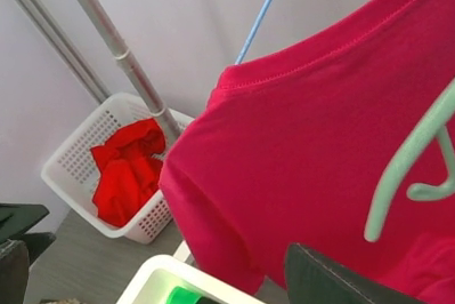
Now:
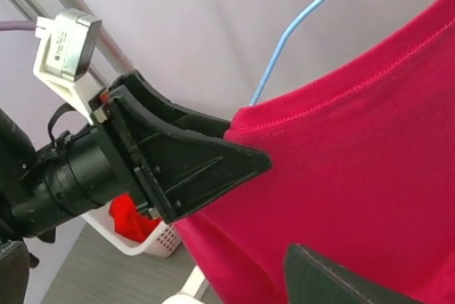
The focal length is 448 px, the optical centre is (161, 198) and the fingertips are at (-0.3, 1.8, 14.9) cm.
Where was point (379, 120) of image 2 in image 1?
[353, 88]
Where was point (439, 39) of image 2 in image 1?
[408, 11]
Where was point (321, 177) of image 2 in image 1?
[298, 143]
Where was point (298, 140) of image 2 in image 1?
[278, 102]
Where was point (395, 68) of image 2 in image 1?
[368, 36]
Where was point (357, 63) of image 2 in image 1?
[334, 29]
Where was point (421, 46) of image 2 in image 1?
[391, 16]
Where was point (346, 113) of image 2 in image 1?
[323, 78]
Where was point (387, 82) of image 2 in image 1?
[361, 50]
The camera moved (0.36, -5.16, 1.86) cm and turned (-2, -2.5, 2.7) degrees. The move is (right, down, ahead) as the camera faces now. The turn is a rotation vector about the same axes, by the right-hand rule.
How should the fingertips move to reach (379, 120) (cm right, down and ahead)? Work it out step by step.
In image 1: (353, 88)
Lens distortion: small
With the camera's turn undone = (353, 88) rotated by (2, 2.5, -2.7) degrees = (373, 59)
Parallax in y = 59 - 120 = -61 px
Pixels from centre = 59 - 198 = -139 px
Depth = (focal length · move down - pixels from centre · move ahead) / parallax = (448 · (-5.16) - (-139) · 1.86) / (-61) = (-2311.68 - (-258.54)) / (-61) = -2053.14 / (-61) = 33.7 cm
Right of the camera ≈ 16.5 cm
Down from the camera ≈ -5.9 cm
From the fingertips = (right, down, depth) - fingertips = (16.5, -5.9, 33.7) - (-0.3, 1.8, 14.9) = (16.8, -7.7, 18.8) cm
Would the fingertips close on that exact spot? no
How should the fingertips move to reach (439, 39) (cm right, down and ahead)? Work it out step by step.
In image 1: (408, 11)
Lens distortion: small
With the camera's turn undone = (408, 11) rotated by (2, 2.5, -2.7) degrees = (428, -25)
Parallax in y = -25 - 39 = -64 px
Pixels from centre = -25 - 198 = -223 px
Depth = (focal length · move down - pixels from centre · move ahead) / parallax = (448 · (-5.16) - (-223) · 1.86) / (-64) = (-2311.68 - (-414.78)) / (-64) = -1896.9 / (-64) = 29.6 cm
Right of the camera ≈ 18.6 cm
Down from the camera ≈ -10.7 cm
From the fingertips = (right, down, depth) - fingertips = (18.6, -10.7, 29.6) - (-0.3, 1.8, 14.9) = (18.9, -12.5, 14.7) cm
Would the fingertips close on that exact spot? no
